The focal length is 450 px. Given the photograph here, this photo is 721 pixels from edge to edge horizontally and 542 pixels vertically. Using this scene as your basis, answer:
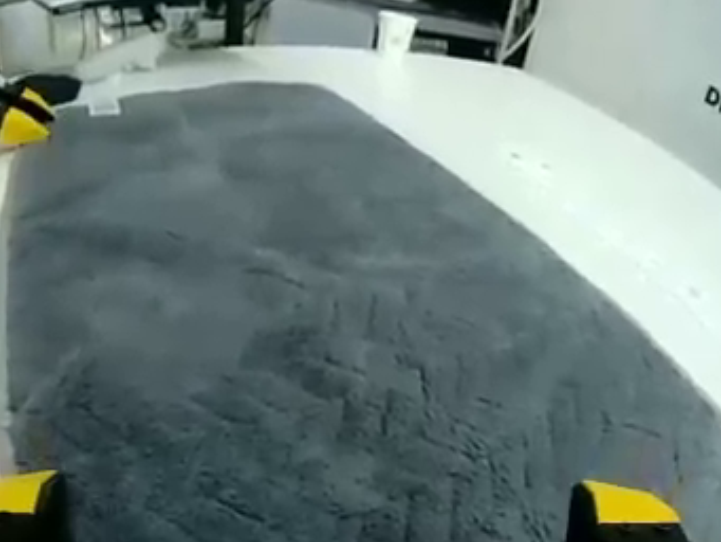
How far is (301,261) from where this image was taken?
0.236 meters

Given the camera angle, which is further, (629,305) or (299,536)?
(629,305)

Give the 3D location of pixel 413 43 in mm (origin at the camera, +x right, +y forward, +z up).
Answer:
(317, 2209, 1229)

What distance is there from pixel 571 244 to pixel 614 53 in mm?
2536

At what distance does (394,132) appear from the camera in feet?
1.381

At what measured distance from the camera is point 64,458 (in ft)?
0.405

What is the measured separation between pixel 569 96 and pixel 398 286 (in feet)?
3.014

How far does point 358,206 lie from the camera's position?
0.292m

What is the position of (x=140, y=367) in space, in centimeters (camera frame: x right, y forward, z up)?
(-8.8, 16.3, -3.9)

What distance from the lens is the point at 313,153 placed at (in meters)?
0.346

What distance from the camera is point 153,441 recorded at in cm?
13.9

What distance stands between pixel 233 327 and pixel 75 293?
0.275 ft

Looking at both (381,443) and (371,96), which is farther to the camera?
(371,96)

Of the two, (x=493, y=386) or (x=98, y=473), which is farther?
(x=493, y=386)

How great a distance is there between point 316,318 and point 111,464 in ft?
0.363

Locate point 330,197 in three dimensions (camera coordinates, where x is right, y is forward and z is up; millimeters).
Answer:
(-19, 296, 49)

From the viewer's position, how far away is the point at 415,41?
86.76 inches

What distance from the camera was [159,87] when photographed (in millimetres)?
447

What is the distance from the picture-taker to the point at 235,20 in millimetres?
667

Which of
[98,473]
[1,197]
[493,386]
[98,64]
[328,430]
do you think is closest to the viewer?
[98,473]

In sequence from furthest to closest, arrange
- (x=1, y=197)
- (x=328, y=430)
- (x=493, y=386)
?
(x=1, y=197) > (x=493, y=386) > (x=328, y=430)

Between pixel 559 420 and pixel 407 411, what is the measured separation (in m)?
0.074

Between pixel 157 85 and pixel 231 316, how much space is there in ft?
1.295
